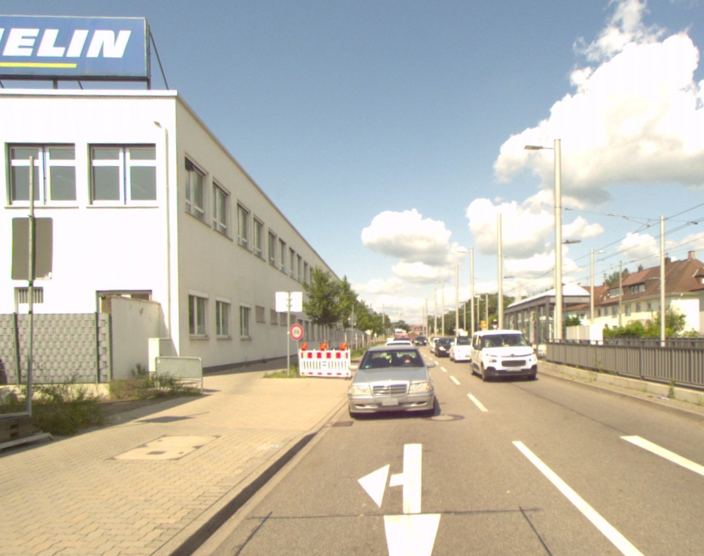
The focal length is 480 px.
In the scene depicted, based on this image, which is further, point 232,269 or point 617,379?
point 232,269

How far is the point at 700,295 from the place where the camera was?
51630mm

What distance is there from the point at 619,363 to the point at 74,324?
15230 millimetres

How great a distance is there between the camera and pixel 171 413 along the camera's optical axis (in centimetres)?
1071

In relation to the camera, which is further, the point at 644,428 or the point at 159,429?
the point at 159,429

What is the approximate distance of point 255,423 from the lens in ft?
31.6

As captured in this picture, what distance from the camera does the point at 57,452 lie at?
7.09m

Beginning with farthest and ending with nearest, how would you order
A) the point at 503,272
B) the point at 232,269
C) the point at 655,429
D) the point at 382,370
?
the point at 503,272 > the point at 232,269 > the point at 382,370 > the point at 655,429

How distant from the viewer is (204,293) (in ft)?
66.7

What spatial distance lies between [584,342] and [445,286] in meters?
50.3

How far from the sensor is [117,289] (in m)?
18.1

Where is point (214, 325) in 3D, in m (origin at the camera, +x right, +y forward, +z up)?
(-5.59, 21.02, -2.08)

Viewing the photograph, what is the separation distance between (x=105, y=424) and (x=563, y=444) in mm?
7853

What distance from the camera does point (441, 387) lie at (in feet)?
51.2

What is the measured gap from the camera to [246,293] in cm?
2580

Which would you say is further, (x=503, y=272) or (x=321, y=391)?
(x=503, y=272)

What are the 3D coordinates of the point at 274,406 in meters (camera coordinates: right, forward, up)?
(-1.81, 11.74, -3.16)

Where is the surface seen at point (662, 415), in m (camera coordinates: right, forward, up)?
(6.00, 8.33, -2.61)

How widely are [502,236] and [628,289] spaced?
46905mm

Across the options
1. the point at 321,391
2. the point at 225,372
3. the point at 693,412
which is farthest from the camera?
the point at 225,372

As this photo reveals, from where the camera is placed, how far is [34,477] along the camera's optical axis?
582cm

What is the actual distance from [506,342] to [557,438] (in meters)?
10.8

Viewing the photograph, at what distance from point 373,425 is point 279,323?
23934 mm
